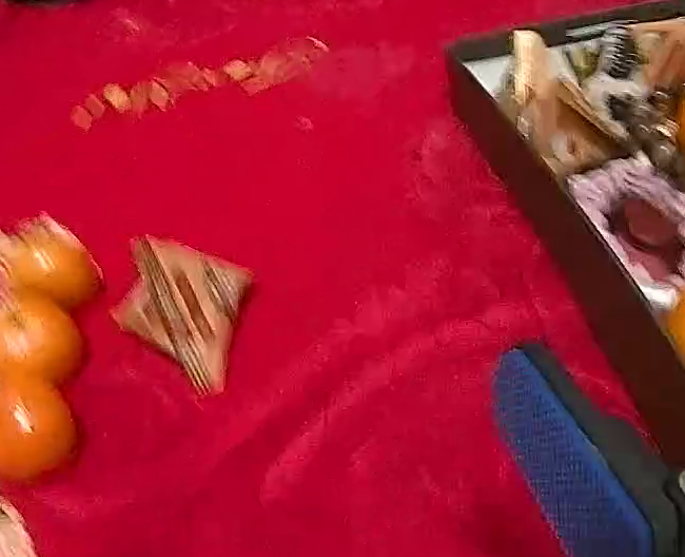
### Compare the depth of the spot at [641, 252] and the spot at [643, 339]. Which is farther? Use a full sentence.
From the camera's viewpoint, the farther of the spot at [641, 252] and the spot at [643, 339] is the spot at [641, 252].

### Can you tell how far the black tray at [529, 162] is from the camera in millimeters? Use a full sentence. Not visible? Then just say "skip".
The camera is separated from the black tray at [529, 162] by 263 mm.

